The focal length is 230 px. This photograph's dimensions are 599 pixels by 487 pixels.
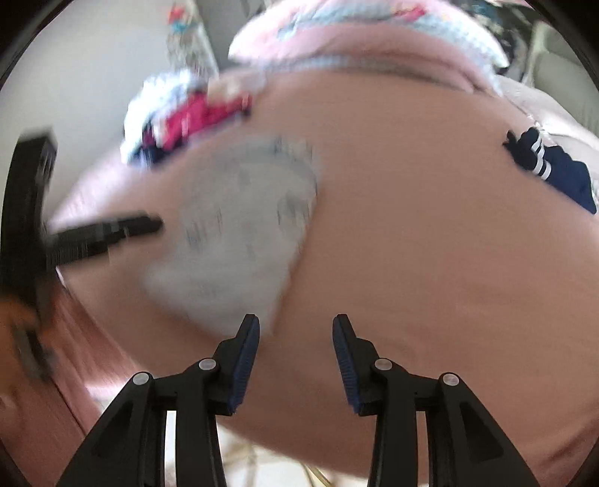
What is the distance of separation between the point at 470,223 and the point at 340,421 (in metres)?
0.195

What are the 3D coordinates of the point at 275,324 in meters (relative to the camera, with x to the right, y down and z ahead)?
(-0.017, 0.045, 0.158)

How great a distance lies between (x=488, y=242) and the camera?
6.09 inches

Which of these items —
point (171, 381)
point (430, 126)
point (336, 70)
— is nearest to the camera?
point (171, 381)

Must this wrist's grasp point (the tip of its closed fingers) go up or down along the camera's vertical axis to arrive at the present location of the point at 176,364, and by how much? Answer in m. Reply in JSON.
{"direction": "down", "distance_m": 0.046}

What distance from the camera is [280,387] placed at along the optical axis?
0.434ft

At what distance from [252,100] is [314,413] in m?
0.604

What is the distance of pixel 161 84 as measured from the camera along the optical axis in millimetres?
357

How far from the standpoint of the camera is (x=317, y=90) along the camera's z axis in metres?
0.442

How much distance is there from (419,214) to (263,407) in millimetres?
198

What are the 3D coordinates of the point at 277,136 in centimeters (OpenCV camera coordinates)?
(-3.3, -18.7, 31.7)

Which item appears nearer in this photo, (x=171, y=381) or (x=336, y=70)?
(x=171, y=381)

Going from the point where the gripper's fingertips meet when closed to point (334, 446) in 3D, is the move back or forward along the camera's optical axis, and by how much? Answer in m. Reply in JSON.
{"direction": "back", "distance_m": 0.025}

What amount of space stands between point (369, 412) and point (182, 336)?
156mm

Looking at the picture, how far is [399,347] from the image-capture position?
5.14 inches

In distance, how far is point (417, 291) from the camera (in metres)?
0.149

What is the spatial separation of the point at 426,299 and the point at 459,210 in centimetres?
10.6

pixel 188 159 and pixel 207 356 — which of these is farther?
pixel 188 159

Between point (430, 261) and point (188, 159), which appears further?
point (188, 159)

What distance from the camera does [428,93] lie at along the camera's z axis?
0.370 meters

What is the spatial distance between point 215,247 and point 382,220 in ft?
0.498

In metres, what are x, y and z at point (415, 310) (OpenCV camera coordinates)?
(0.079, 0.034, 0.142)

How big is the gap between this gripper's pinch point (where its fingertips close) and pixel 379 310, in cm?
5.6

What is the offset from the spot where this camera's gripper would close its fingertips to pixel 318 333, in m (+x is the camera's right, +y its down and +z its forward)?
(0.011, 0.012, 0.019)

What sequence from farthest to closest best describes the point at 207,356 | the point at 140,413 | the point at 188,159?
1. the point at 188,159
2. the point at 207,356
3. the point at 140,413

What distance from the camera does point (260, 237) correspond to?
20.2 cm

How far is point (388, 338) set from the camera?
136 millimetres
